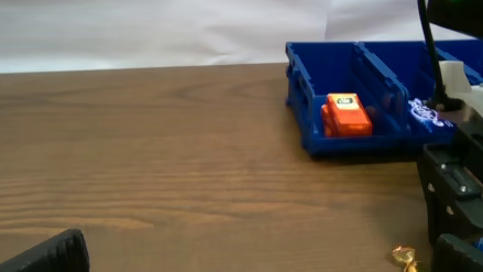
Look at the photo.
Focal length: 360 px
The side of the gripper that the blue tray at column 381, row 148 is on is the right.
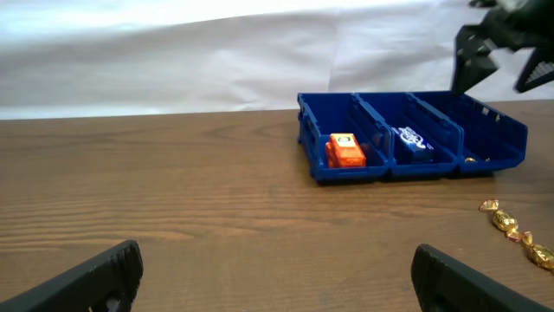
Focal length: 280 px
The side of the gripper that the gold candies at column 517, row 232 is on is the right.
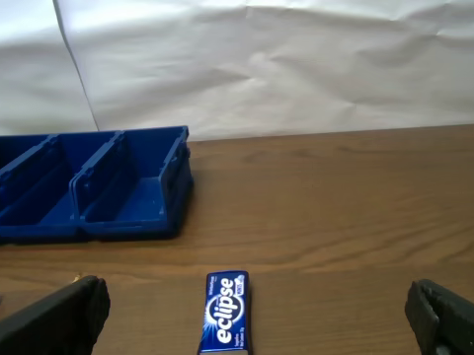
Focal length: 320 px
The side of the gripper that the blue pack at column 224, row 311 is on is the left.
